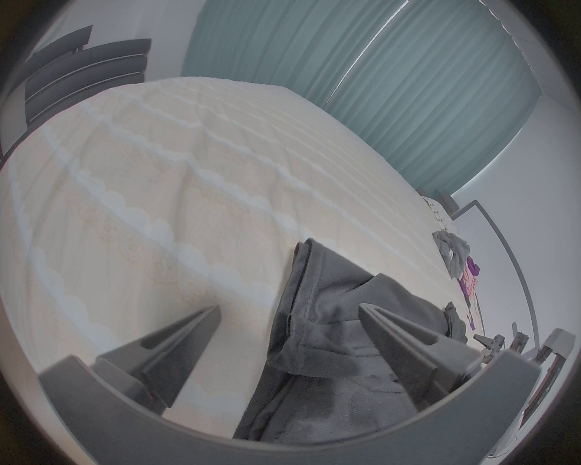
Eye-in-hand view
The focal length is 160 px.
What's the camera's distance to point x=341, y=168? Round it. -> 34 cm
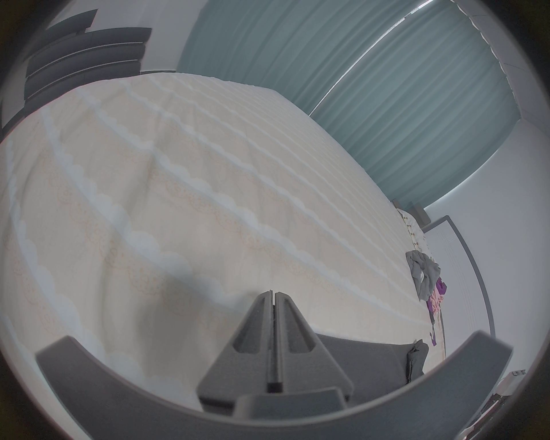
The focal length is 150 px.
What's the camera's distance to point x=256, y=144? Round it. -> 25 cm
